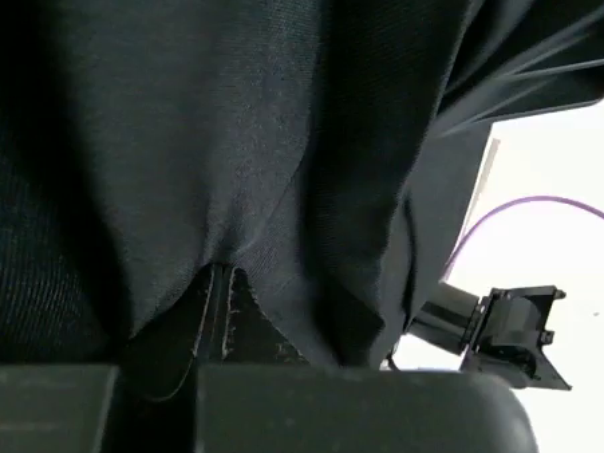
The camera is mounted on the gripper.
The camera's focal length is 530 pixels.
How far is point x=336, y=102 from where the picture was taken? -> 15.5 cm
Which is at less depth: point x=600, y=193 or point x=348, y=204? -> point x=348, y=204
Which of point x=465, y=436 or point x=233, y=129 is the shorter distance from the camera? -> point x=465, y=436
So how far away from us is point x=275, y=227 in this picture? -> 16.0 cm
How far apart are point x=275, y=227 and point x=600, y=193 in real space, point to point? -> 66.7 cm
